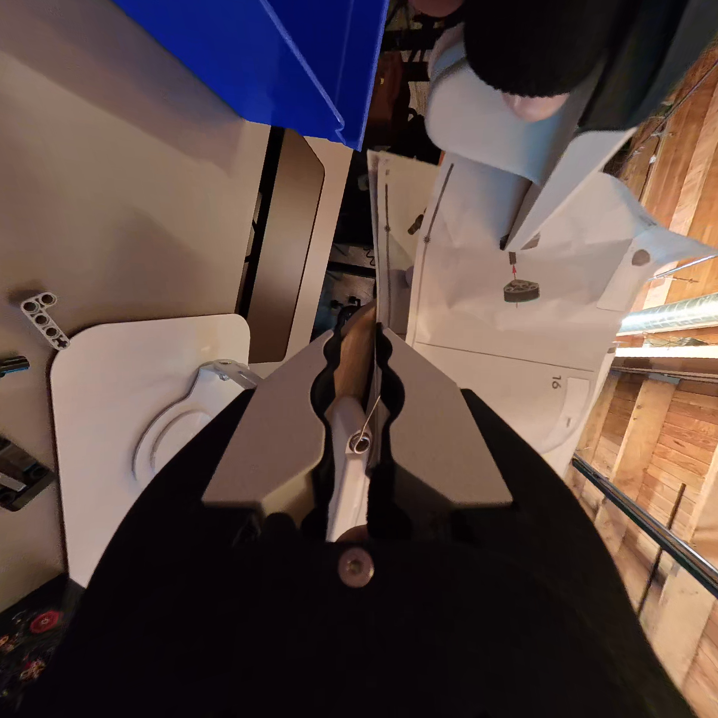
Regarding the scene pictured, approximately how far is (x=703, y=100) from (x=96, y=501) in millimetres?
7157

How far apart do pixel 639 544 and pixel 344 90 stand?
5.08 m

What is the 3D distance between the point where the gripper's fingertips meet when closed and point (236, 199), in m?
0.20

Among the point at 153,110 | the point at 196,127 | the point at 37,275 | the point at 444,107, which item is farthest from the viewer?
the point at 196,127

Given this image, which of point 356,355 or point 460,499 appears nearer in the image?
point 460,499

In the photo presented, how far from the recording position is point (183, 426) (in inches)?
10.26

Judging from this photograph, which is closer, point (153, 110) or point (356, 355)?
point (356, 355)

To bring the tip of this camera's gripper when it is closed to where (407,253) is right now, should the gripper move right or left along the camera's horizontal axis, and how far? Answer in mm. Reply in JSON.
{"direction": "right", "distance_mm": 25}

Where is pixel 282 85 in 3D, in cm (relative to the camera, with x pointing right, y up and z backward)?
(-4.5, 16.3, -17.9)

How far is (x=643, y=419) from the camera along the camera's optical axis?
11.949ft

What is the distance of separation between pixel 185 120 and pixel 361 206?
6.417ft

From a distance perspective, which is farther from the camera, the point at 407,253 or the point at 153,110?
the point at 153,110

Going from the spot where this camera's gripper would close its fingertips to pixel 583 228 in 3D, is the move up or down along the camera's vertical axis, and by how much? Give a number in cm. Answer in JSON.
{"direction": "up", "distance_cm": 4.5}

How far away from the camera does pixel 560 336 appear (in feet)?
0.53

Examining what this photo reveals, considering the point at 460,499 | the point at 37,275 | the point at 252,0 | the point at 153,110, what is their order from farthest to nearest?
the point at 153,110 > the point at 37,275 > the point at 252,0 > the point at 460,499

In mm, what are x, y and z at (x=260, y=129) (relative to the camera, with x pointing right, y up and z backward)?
(-88, 206, -271)

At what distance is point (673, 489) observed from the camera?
10.426ft

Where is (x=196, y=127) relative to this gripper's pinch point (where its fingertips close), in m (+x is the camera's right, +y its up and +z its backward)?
(-0.116, 0.150, -0.063)

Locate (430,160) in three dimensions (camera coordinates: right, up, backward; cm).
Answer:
(37.5, 103.6, -157.1)

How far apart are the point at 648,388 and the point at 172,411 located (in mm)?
4972

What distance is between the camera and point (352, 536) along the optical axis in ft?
0.53

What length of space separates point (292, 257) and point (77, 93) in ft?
0.74

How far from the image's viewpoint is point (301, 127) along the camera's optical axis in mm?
229

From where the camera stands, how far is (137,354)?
0.703 ft

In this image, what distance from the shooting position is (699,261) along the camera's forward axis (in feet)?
10.35

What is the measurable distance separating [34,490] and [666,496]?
487.0cm

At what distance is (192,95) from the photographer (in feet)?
0.68
